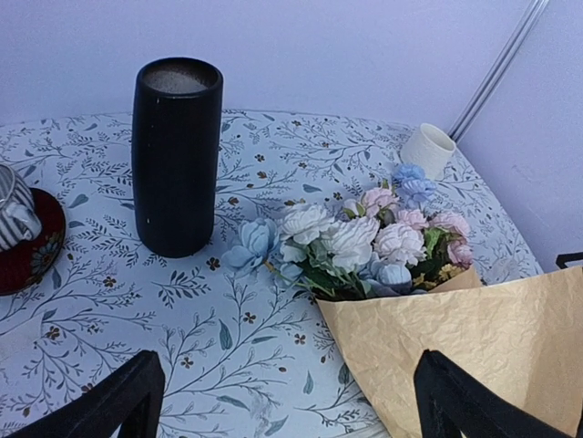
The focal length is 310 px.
Suppose the blue bloom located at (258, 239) and the white mug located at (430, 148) traded spots. Would the blue bloom then be nearer the camera than the white mug? no
Drag the white mug horizontally toward the nearest side edge of the frame. Which of its sides is at the front, right or left? right
If you walked around to the far side and faced the camera, would the white mug be on your right or left relative to the blue bloom? left
Switching sharp focus from the white mug to the blue bloom, should the focus distance move farther or nearer? nearer
